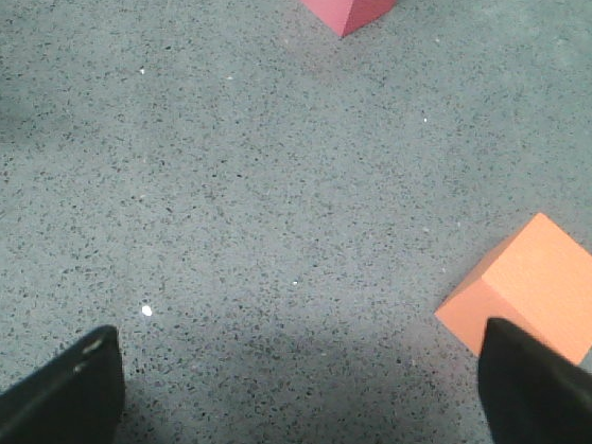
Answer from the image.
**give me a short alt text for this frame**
Two coloured blocks on a speckled surface, seen past dark gripper fingers

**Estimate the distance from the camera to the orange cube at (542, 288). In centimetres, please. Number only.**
26.5

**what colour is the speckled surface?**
Grey with dark specks

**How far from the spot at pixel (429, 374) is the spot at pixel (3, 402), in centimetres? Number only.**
25.3

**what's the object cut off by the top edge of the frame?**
It's a pinkish-red block, only partly in view.

